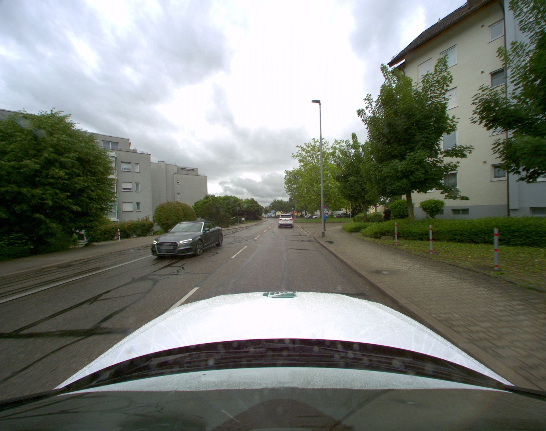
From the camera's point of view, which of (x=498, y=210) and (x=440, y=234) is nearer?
(x=440, y=234)

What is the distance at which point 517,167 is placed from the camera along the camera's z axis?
773cm

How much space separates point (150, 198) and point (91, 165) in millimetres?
19638

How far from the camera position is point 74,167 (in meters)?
10.8

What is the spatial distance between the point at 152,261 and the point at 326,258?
617 centimetres

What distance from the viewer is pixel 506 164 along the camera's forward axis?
25.1 ft

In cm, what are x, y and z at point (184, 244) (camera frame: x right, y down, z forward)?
(-371, 117, 818)

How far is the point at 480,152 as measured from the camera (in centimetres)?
1295

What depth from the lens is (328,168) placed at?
63.3 feet

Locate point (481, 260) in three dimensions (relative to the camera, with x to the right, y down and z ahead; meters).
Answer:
(5.27, 1.17, 5.26)

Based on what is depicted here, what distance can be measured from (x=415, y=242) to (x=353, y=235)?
12.9 feet

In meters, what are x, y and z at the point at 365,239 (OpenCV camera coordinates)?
(4.60, 1.27, 10.58)

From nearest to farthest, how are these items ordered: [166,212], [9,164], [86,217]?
[9,164]
[86,217]
[166,212]

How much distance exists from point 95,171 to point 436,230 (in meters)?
17.3

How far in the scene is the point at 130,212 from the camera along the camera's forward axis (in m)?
28.1

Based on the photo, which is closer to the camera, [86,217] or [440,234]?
[440,234]

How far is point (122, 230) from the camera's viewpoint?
20.0 m

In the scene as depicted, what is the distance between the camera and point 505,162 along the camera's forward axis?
7.84 meters

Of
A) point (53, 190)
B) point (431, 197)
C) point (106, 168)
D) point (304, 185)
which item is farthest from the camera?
point (304, 185)

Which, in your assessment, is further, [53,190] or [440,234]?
[53,190]

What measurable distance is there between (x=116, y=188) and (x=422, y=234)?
17.6 metres

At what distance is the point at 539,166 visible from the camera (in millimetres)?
5980

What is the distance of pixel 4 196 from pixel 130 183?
70.3ft
